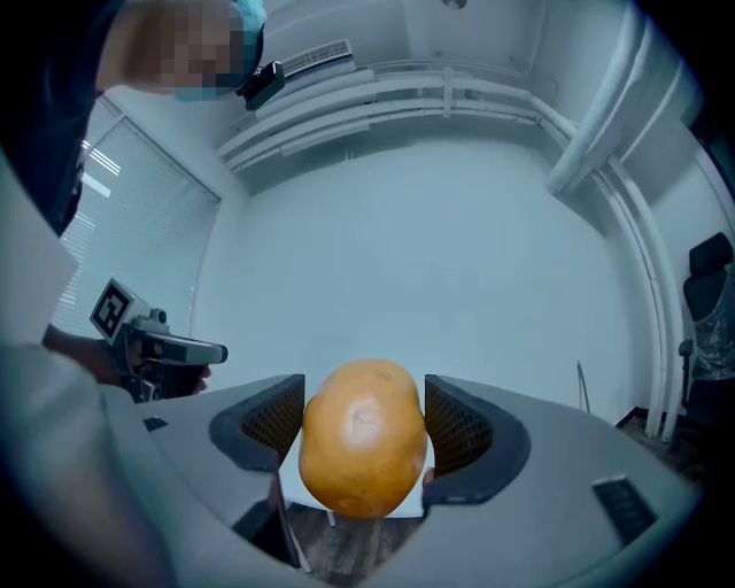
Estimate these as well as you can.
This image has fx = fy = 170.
By my estimate, the point at <315, 318> is 104.8 cm from the camera.
Comparing how far the point at <417, 277> and the point at <239, 317> are from the camera, the nearer is the point at <417, 277>.
Seen from the camera, the point at <513, 276> lies at a depth of 87.8 cm.
Measured from the camera, the point at <295, 285> is 114.0 cm away.
The picture puts the point at <474, 373> at a depth of 80.6 cm.
The straight-line distance between the point at <315, 318> and the point at <295, 285> is 28.5 cm.
